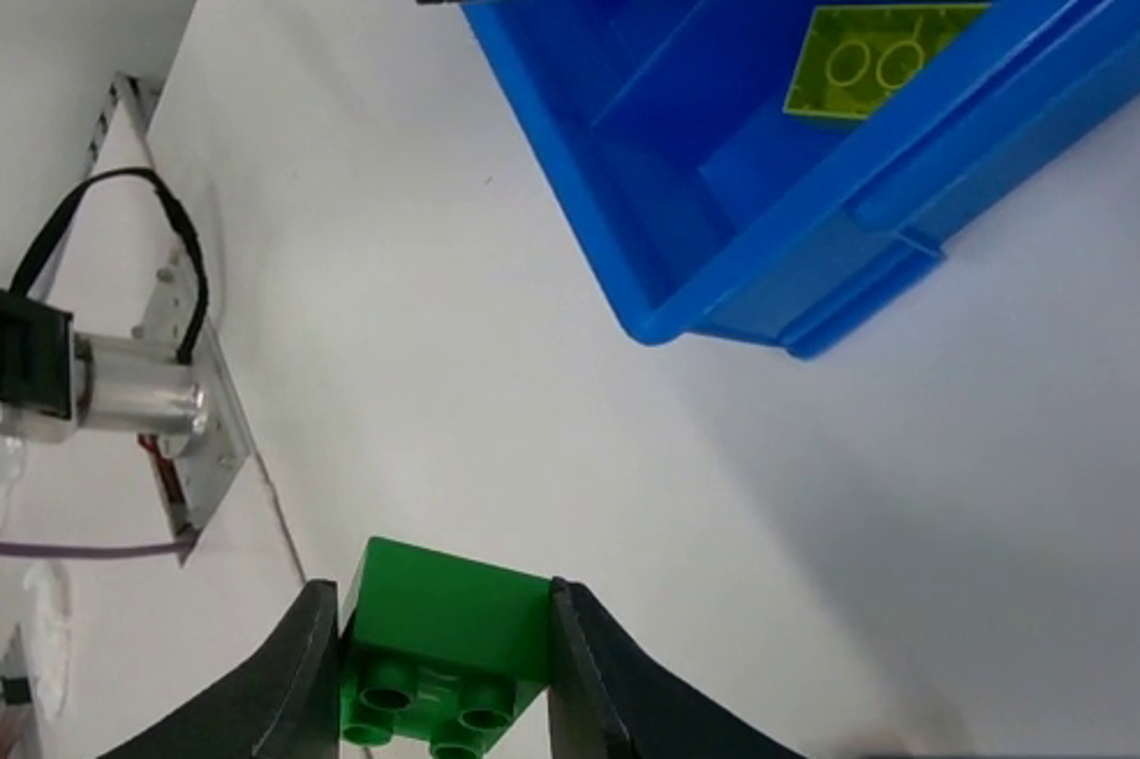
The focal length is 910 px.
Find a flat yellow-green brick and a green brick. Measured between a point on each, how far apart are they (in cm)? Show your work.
Flat yellow-green brick: at (879, 47), depth ≈ 26.0 cm
Green brick: at (447, 625), depth ≈ 14.0 cm
Gap across the image ≈ 19.0 cm
Depth gap = 26.0 - 14.0 = 12.0 cm
Distance = √(gap across the image² + depth gap²) = √(19.0² + 12.0²) = 22.5 cm
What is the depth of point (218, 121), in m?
0.650
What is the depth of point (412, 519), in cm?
46.1
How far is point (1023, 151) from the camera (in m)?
0.234
